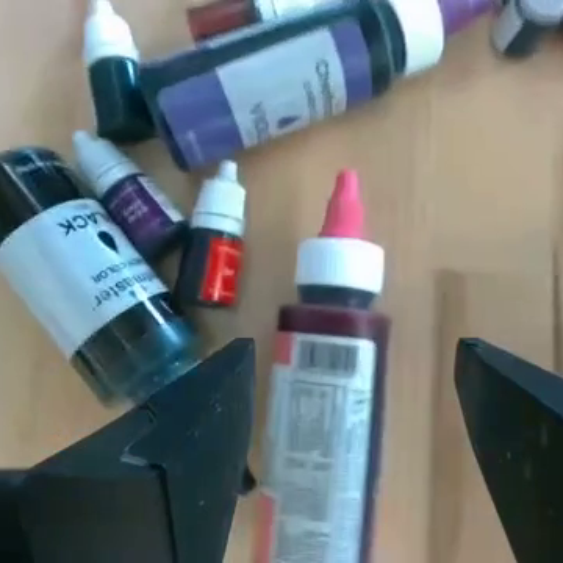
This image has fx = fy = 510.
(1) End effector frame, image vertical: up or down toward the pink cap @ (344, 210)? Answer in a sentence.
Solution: Move up in the image.
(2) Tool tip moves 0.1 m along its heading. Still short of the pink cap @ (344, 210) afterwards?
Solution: no
